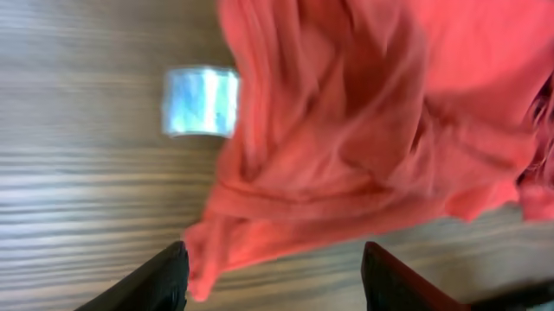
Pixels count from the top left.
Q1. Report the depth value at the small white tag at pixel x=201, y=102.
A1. approximately 0.148 meters

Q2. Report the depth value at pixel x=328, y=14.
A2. approximately 0.147 meters

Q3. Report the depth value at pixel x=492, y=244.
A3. approximately 0.314 meters

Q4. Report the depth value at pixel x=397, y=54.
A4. approximately 0.155 meters

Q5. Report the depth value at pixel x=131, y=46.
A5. approximately 0.129 meters

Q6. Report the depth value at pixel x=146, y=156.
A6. approximately 0.153 meters

